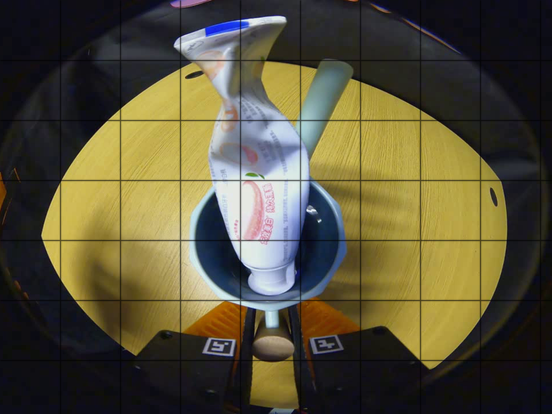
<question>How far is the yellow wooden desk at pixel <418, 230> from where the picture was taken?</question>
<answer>Roughly 20.5 centimeters</answer>
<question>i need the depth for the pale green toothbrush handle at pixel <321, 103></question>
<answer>Roughly 6.6 centimeters</answer>
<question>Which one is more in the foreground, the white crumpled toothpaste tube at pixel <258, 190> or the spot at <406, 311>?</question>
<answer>The white crumpled toothpaste tube at pixel <258, 190></answer>
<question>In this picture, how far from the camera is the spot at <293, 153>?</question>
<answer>Roughly 7.1 centimeters</answer>
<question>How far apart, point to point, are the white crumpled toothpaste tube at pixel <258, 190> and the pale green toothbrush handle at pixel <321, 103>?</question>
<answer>Roughly 5.1 centimeters</answer>
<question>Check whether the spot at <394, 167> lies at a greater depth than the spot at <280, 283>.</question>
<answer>Yes</answer>
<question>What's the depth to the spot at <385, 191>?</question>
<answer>Roughly 22.5 centimeters</answer>
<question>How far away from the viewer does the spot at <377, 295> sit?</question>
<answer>Roughly 17.6 centimeters</answer>
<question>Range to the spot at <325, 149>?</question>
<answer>Roughly 24.8 centimeters</answer>
